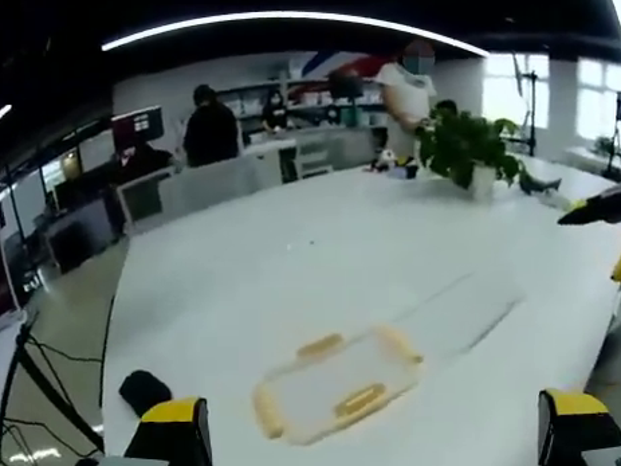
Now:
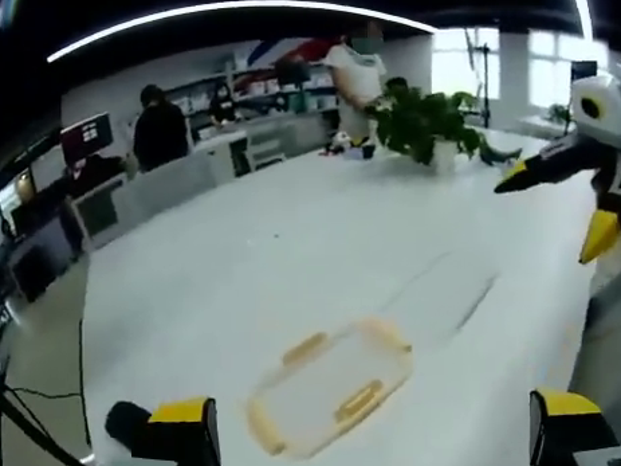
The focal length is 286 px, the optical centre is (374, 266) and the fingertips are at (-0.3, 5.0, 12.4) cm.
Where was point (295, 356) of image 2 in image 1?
[309, 351]
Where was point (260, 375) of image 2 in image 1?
[273, 363]
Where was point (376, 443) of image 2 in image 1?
[369, 442]
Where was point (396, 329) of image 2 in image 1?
[408, 340]
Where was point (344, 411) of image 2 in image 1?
[344, 408]
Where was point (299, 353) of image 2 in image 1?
[313, 350]
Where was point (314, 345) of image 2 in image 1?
[328, 346]
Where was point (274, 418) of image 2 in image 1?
[277, 405]
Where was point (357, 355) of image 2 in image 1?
[367, 358]
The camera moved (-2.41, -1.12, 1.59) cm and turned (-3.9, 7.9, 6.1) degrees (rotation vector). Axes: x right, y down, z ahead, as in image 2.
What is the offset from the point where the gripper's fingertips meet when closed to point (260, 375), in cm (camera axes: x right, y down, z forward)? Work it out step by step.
Match in image 1: (273, 363)
Lens distortion: too large to triangulate
Estimated depth ≈ 31.0 cm
Right of the camera ≈ -13.9 cm
Down from the camera ≈ 13.2 cm
Offset = (right, down, depth) - fingertips = (-13.9, 13.2, 31.0) - (-0.3, 5.0, 12.4) = (-13.6, 8.2, 18.6) cm
Would closing now pinch that exact spot? no
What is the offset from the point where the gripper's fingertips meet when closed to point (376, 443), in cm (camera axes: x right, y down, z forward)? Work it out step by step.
Match in image 1: (369, 442)
Lens distortion: too large to triangulate
Estimated depth ≈ 24.2 cm
Right of the camera ≈ 0.1 cm
Down from the camera ≈ 17.4 cm
Offset = (right, down, depth) - fingertips = (0.1, 17.4, 24.2) - (-0.3, 5.0, 12.4) = (0.4, 12.4, 11.8) cm
Would closing now pinch that exact spot? no
